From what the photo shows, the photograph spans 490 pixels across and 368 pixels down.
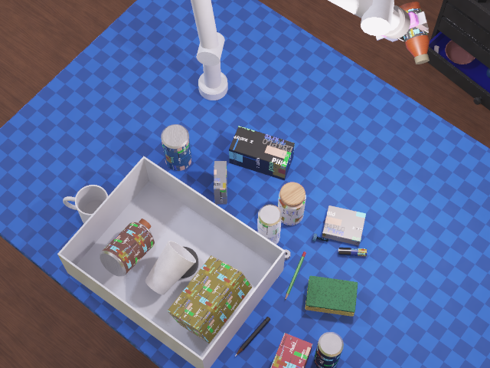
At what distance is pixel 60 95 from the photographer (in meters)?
2.19

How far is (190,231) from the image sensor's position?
6.627 ft

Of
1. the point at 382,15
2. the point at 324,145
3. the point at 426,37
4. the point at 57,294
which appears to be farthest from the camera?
the point at 57,294

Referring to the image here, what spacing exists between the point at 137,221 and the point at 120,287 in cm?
16.9

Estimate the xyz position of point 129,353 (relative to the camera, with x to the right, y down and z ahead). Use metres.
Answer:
(-0.355, 0.519, 2.610)

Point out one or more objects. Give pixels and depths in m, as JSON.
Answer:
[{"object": "cup", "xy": [169, 267], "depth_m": 1.888}]

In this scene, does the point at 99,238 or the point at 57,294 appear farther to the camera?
the point at 57,294

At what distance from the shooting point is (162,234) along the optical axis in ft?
6.62

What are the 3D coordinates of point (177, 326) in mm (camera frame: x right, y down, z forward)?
(-152, 321, 1917)

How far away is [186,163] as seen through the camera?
2071 mm

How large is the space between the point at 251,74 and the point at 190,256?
543mm

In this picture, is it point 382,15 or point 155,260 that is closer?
point 382,15

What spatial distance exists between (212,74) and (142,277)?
52.5 cm

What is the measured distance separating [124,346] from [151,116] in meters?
0.82

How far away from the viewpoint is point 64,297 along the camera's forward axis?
8.828 feet

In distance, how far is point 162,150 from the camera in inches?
83.41

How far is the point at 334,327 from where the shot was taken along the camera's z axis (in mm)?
1919

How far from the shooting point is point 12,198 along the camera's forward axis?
2061 mm
